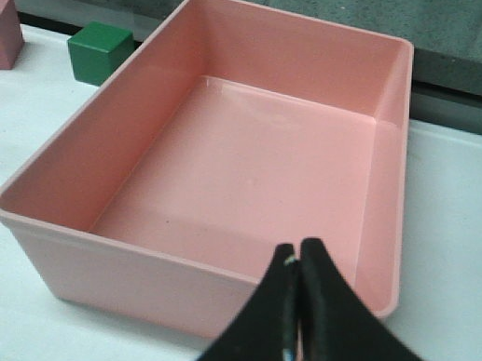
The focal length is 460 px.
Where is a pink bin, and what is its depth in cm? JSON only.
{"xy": [247, 133], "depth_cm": 48.7}
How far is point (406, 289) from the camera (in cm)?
38.0
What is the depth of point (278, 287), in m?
0.089
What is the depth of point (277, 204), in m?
0.420
